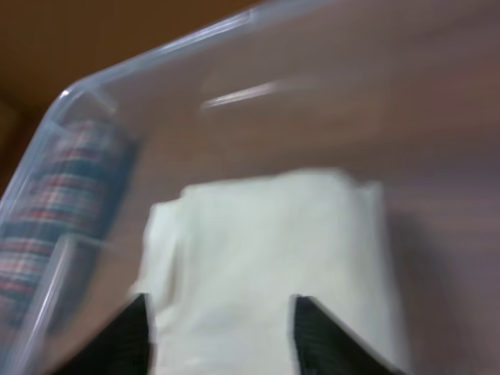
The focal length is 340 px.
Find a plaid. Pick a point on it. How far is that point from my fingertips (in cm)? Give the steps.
Where the fingertips would meet: pixel (229, 310), depth ~ 9.5 cm
Plaid: pixel (58, 208), depth ~ 22.4 cm
Forward = object depth - fingertip depth = 22.4 - 9.5 = 12.9 cm
Right of the fingertips ~ -11.4 cm
Down from the fingertips ~ -2.0 cm
Straight-line distance = sqrt(forward**2 + right**2 + down**2) = sqrt(12.9**2 + (-11.4)**2 + (-2.0)**2) = 17.3 cm
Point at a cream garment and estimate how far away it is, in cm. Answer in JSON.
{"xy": [259, 240], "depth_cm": 16.7}
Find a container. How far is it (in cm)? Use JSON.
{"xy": [405, 92], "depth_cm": 24.8}
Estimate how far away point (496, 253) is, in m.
0.176
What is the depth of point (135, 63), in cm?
19.9
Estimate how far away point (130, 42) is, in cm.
46.3
